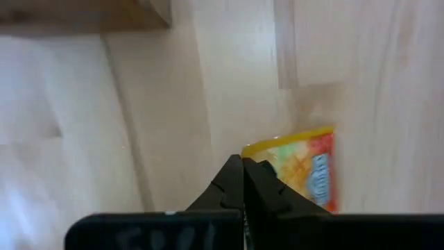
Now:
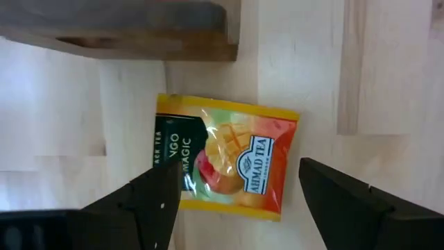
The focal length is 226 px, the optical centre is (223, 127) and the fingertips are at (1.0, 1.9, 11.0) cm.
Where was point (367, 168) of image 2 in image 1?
[310, 117]
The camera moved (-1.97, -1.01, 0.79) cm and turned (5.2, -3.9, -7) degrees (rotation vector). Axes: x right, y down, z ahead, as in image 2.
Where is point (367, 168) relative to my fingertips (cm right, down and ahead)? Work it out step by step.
In image 1: (310, 117)
Lens distortion: small
Without the rotation = (310, 117) rotated by (-5.2, 3.9, 7) degrees = (328, 149)
Parallax in x = 328 - 367 = -39 px
Pixels from centre = 328 - 223 = 105 px
Depth = (focal length * move right - pixels from centre * move ahead) / parallax = (226 * (-1.97) - 105 * 0.79) / (-39) = (-445.22 - 82.95) / (-39) = -528.17 / (-39) = 13.5 cm
Right of the camera = (x - centre x) * depth / focal length = (367 - 223) * 13.5 / 226 = 8.6 cm
Down from the camera = (y - centre y) * depth / focal length = (168 - 127) * 13.5 / 226 = 2.4 cm
From the fingertips = (right, down, depth) - fingertips = (8.6, 2.4, 13.5) - (1.0, 1.9, 11.0) = (7.6, 0.5, 2.5) cm
Would the fingertips close on that exact spot? no
